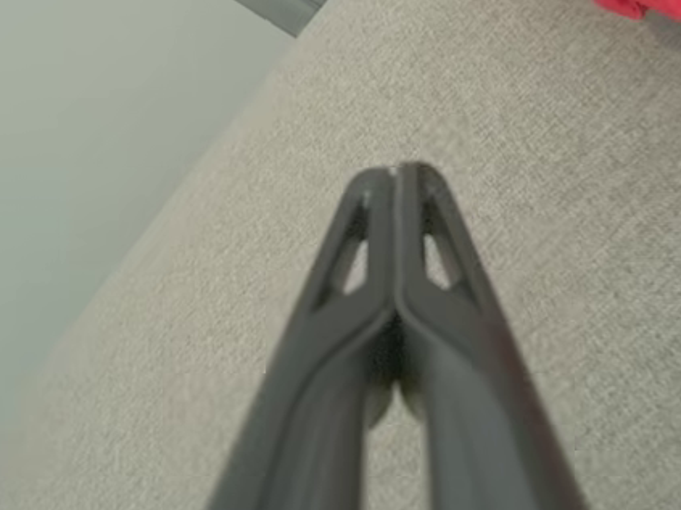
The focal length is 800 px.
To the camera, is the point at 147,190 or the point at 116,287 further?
the point at 147,190

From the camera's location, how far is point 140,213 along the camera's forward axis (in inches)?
34.43

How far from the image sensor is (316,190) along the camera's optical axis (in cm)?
31.7

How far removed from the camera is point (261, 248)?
1.090ft

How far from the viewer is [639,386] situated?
17.5 cm

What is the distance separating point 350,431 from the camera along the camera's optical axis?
2.87 inches

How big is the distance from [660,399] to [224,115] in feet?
2.292

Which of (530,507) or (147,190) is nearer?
(530,507)

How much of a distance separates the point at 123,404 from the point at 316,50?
19.3 centimetres

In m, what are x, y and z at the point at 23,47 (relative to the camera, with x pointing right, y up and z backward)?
(-0.298, 0.194, -0.734)

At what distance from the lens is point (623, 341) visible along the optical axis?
0.596ft

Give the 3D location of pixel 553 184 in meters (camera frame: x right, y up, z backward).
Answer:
(0.058, 0.019, -0.214)

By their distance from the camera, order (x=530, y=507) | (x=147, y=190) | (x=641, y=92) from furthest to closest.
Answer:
(x=147, y=190)
(x=641, y=92)
(x=530, y=507)

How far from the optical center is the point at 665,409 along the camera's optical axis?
169 millimetres

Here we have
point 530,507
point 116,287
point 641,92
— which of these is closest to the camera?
point 530,507

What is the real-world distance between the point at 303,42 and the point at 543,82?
0.214 metres

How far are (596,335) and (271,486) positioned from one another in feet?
0.452

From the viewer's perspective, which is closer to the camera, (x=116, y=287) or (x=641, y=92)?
(x=641, y=92)

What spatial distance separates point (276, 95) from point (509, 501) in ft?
1.206

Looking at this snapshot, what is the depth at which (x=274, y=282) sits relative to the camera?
12.20 inches

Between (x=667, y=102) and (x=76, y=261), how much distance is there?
0.801 m

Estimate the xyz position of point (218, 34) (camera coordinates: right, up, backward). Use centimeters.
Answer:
(-12.0, 21.6, -76.3)

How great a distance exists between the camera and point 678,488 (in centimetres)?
16.2
